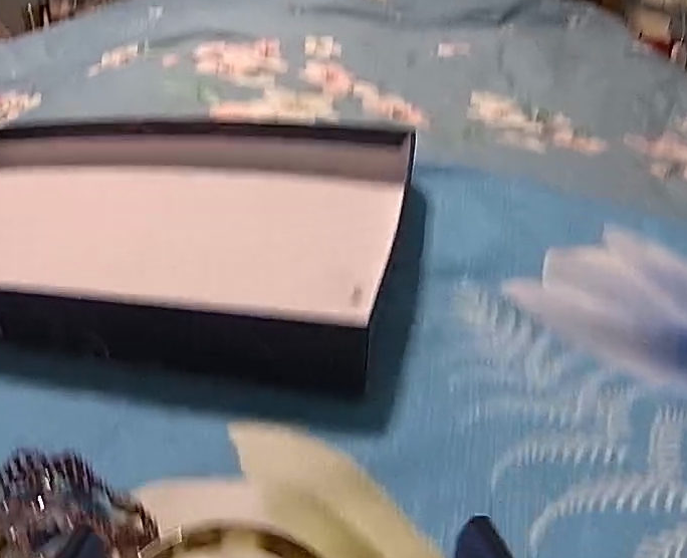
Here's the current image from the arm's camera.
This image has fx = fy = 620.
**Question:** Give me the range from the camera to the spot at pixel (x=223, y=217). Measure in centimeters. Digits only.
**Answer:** 31.2

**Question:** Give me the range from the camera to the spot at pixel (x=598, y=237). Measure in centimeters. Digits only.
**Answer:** 30.6

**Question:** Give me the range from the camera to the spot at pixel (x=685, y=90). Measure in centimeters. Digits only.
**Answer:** 101.6

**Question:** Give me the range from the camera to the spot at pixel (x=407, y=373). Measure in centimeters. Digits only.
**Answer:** 21.6

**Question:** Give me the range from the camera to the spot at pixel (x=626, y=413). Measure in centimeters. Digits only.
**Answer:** 20.1

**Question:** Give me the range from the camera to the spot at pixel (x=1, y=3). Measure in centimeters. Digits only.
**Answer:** 245.9

